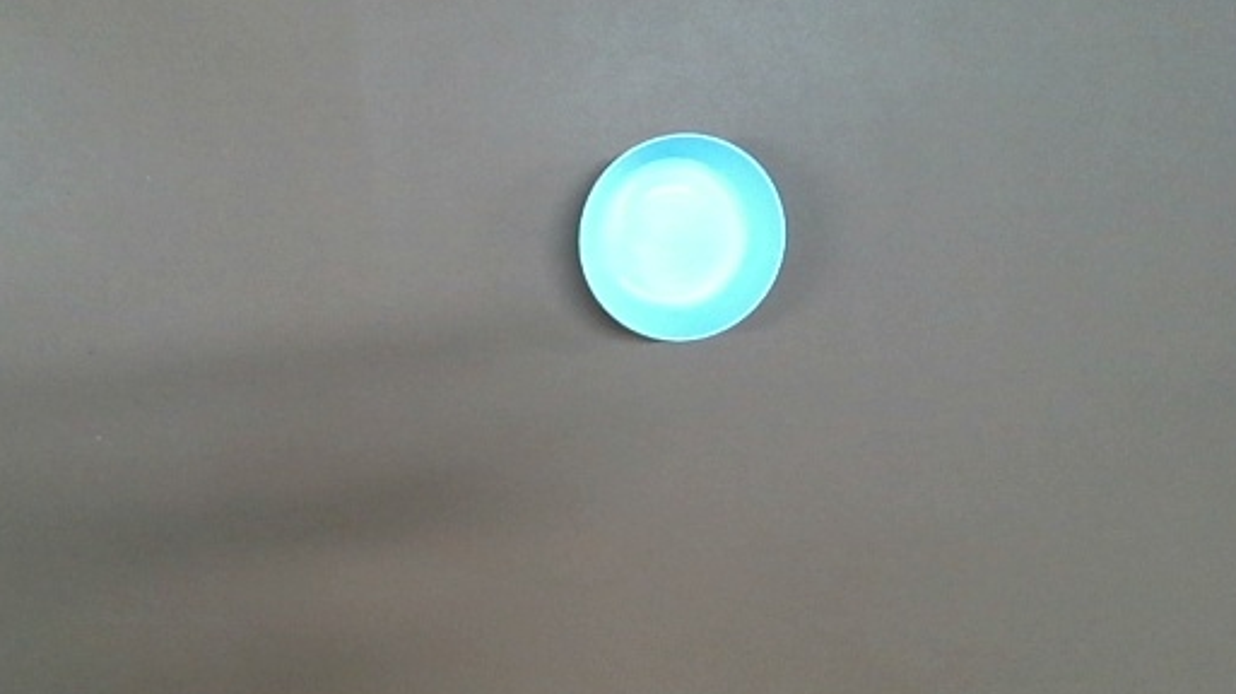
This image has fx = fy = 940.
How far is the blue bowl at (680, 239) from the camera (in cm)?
56.3
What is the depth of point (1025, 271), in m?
0.573
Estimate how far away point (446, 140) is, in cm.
57.4
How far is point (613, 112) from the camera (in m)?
0.564
